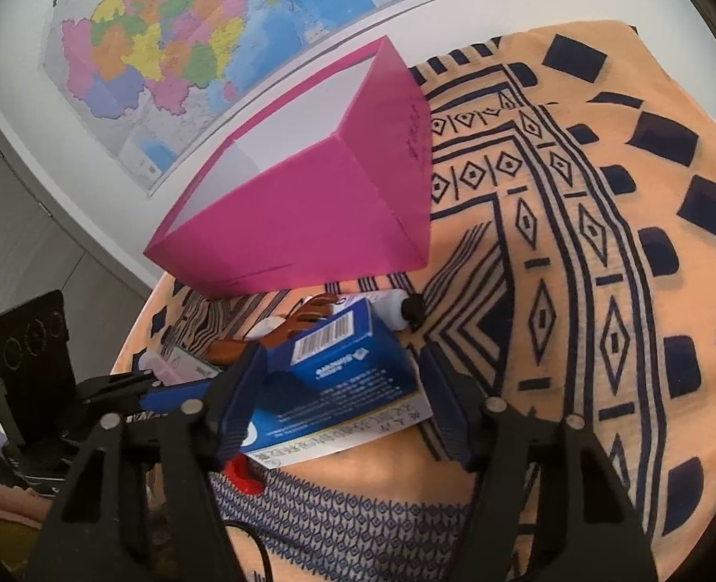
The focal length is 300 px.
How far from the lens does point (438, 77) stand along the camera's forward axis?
26.6cm

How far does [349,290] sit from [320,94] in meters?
0.265

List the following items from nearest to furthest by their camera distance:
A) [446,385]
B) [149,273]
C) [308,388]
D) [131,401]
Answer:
[446,385], [308,388], [131,401], [149,273]

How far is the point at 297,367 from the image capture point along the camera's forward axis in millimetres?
113

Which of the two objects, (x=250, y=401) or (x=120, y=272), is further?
(x=120, y=272)

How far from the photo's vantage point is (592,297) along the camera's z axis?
115 millimetres

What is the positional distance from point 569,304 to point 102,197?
1.301 m

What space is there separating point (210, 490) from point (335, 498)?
4.02 inches

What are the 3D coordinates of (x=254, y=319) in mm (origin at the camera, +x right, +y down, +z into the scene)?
(-96, 27, 264)

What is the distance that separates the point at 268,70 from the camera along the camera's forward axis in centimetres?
33.2

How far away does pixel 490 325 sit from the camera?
0.143 meters

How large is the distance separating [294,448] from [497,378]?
108mm

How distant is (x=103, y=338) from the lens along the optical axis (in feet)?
3.342

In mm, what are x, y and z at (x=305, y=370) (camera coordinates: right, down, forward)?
(-21, 32, 114)

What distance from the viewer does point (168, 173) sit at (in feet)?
1.908

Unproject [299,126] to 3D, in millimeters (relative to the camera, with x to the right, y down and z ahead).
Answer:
(-79, -227, 359)

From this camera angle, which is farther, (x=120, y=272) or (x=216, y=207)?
(x=120, y=272)

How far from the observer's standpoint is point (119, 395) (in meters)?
0.146

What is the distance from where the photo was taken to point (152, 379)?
170 millimetres

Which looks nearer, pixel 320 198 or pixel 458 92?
pixel 320 198

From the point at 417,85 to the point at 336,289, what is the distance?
0.252 metres

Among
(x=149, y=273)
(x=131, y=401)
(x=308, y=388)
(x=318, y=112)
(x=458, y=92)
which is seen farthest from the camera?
(x=149, y=273)

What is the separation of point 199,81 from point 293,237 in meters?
0.423
